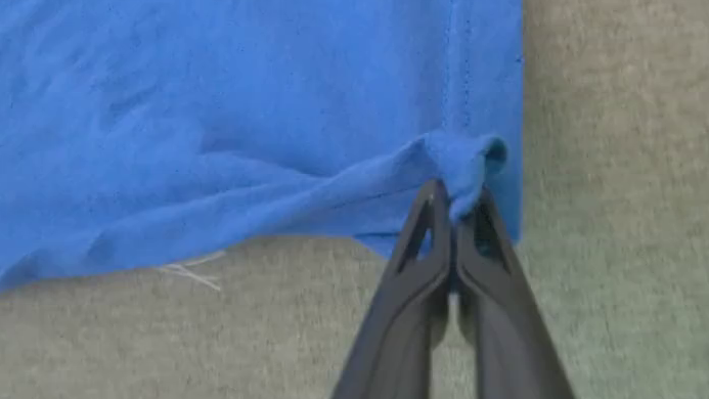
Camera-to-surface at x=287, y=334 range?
around 0.141 meters
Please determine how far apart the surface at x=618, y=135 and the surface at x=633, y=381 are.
around 0.057 meters
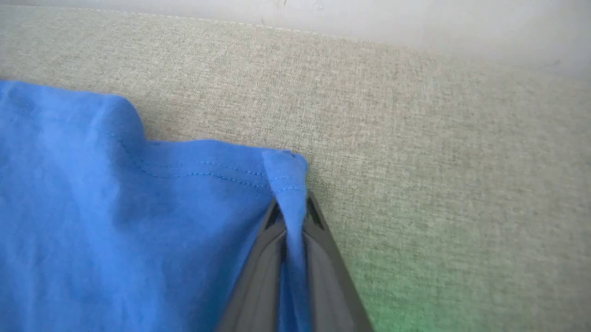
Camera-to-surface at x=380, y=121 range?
around 0.110 meters
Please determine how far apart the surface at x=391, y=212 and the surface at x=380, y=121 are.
around 0.046 meters
